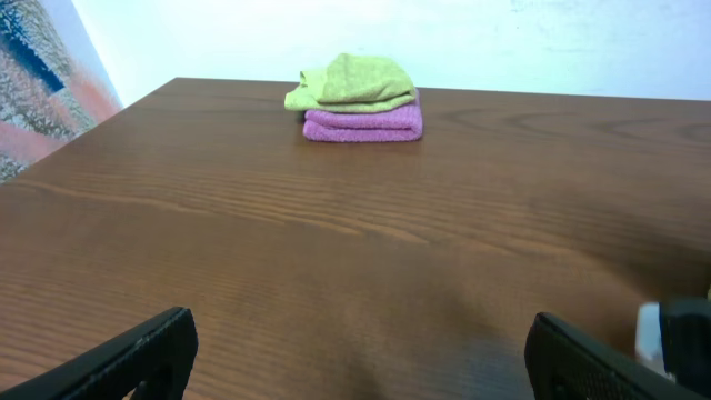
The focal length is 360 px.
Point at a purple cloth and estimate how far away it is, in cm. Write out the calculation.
Position in the image: (393, 126)
Edge pixels: (303, 132), (421, 118)
Size in the image = √((421 - 303)² + (132 - 118)²) = 119 px
Physical size ≈ 14.8 cm
Depth = focal length · physical size / size in the image = 360 · 14.8 / 119 = 44.8 cm
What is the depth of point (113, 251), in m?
0.33
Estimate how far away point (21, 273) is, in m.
0.32
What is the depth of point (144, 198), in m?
0.39
